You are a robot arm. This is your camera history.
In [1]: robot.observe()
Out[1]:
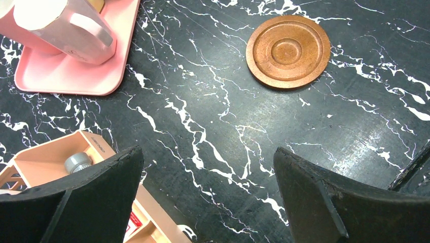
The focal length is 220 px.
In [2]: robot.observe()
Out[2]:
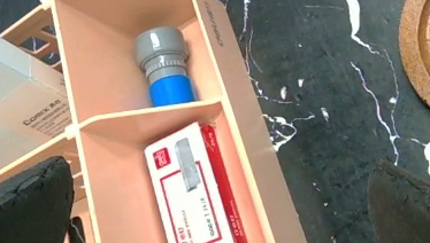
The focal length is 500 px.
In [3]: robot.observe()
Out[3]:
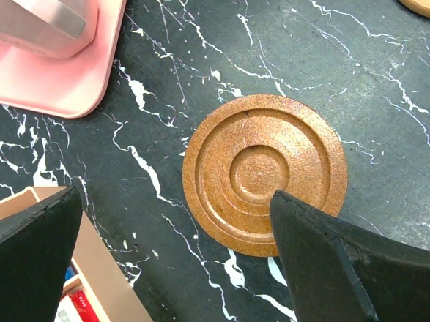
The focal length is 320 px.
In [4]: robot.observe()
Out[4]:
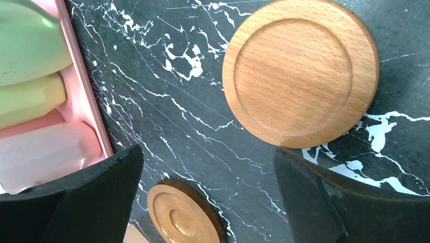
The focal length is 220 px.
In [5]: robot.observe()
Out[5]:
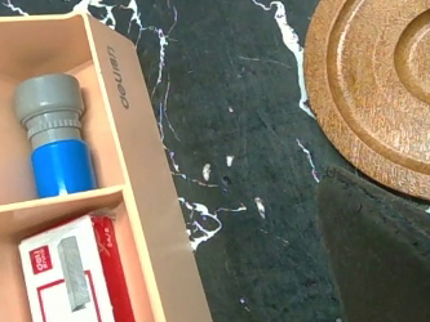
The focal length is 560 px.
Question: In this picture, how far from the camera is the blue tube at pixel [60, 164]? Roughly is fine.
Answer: The camera is separated from the blue tube at pixel [60, 164] by 10 inches.

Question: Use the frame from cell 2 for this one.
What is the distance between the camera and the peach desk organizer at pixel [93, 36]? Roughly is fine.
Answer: Looking through the camera, the peach desk organizer at pixel [93, 36] is about 11 inches away.

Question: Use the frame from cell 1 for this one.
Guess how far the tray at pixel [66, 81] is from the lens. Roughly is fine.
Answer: The z-distance from the camera to the tray at pixel [66, 81] is 15 inches.

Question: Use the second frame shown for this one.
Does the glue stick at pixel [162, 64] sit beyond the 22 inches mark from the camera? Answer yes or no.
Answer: no

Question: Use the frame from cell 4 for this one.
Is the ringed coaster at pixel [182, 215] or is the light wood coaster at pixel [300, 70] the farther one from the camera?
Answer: Measured from the camera, the farther of the ringed coaster at pixel [182, 215] and the light wood coaster at pixel [300, 70] is the ringed coaster.

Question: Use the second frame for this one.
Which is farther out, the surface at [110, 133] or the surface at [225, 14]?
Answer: Of the surface at [110, 133] and the surface at [225, 14], the more remote from the camera is the surface at [225, 14].

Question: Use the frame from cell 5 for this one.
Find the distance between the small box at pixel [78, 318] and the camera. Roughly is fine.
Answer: The scene depth at the small box at pixel [78, 318] is 9 inches.

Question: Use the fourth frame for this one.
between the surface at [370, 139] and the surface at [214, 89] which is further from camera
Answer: Of the surface at [370, 139] and the surface at [214, 89], the more remote from the camera is the surface at [214, 89].

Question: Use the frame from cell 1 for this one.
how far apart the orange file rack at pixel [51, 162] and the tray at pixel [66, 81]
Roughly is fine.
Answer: The orange file rack at pixel [51, 162] and the tray at pixel [66, 81] sit about 6 inches from each other.

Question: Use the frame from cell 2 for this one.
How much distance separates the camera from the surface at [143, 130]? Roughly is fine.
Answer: The distance from the camera to the surface at [143, 130] is 10 inches.

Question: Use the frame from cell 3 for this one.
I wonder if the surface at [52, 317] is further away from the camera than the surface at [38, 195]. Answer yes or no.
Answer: no

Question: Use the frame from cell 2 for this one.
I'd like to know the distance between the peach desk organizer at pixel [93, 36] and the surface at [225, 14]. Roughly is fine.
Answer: A straight line from the peach desk organizer at pixel [93, 36] to the surface at [225, 14] would be 3 inches long.

